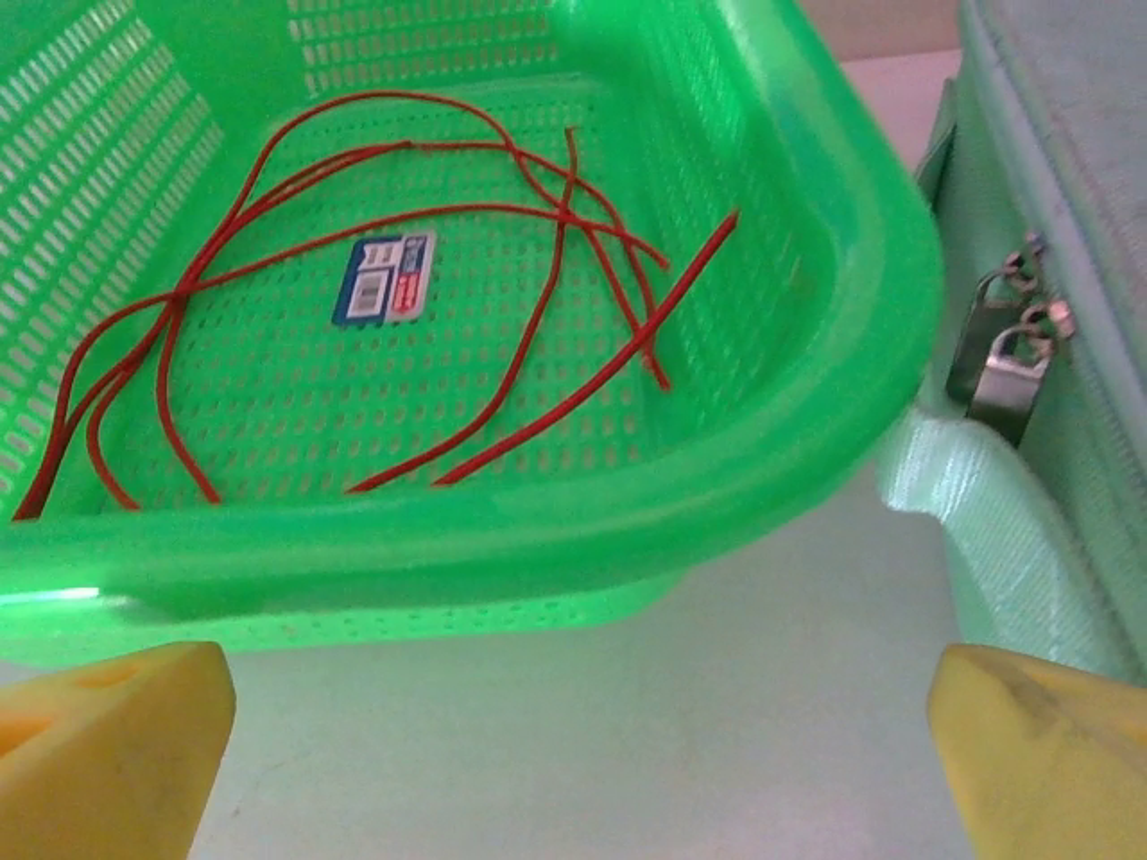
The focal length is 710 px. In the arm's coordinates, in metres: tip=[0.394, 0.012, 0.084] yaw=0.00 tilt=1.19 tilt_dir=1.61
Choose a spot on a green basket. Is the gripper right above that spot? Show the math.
Green basket: pixel (140, 106)
Spot straight below the gripper: (611, 816)
Gap right in the image ≈ -0.191 m
Gap up in the image ≈ 0.264 m
Image right, in the arm's axes = (cos(yaw), sin(yaw)) = (cos(0.00), sin(0.00)) = (1.000, 0.000)
Image up, in the arm's axes = (-sin(yaw), cos(yaw)) = (0.000, 1.000)
Move = gap right * image right + gap up * image up = -0.191 * (1.000, 0.000) + 0.264 * (0.000, 1.000) = (-0.191, 0.264) m
New position = tip + move = (0.394, 0.012) + (-0.191, 0.264) = (0.203, 0.276) m
Distance to move = sqrt((-0.191)^2 + 0.264^2) = 0.326 m
Lined up (within 0.02 m)? 0.326 >= 0.02, so no
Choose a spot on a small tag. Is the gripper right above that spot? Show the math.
Small tag: pixel (388, 269)
Spot straight below the gripper: (611, 816)
Gap right in the image ≈ -0.081 m
Gap up in the image ≈ 0.192 m
Image right, in the arm's axes = (cos(yaw), sin(yaw)) = (cos(0.00), sin(0.00)) = (1.000, 0.000)
Image up, in the arm's axes = (-sin(yaw), cos(yaw)) = (0.000, 1.000)
Move = gap right * image right + gap up * image up = -0.081 * (1.000, 0.000) + 0.192 * (0.000, 1.000) = (-0.081, 0.192) m
New position = tip + move = (0.394, 0.012) + (-0.081, 0.192) = (0.313, 0.204) m
Distance to move = sqrt((-0.081)^2 + 0.192^2) = 0.208 m
Lined up (within 0.02 m)? 0.208 >= 0.02, so no
